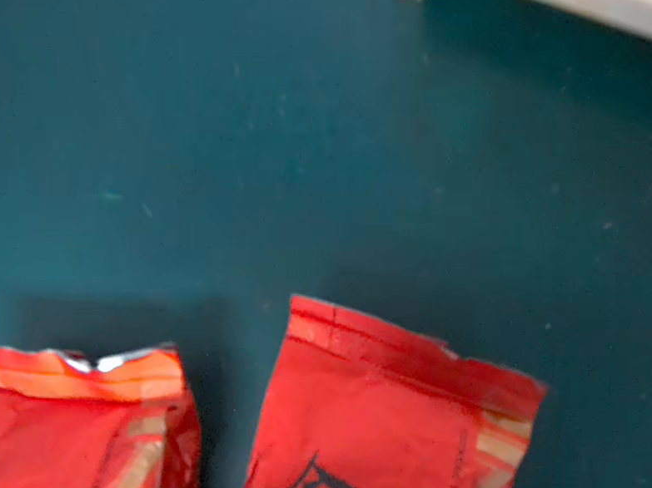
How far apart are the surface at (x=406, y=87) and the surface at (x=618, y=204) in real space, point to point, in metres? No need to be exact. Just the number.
0.06
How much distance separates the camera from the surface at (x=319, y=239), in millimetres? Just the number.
137
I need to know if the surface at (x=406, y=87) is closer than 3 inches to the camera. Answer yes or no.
no
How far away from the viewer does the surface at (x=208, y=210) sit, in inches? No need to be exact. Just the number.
6
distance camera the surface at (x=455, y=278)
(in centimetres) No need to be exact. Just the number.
13
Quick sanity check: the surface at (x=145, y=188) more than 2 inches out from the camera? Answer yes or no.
yes
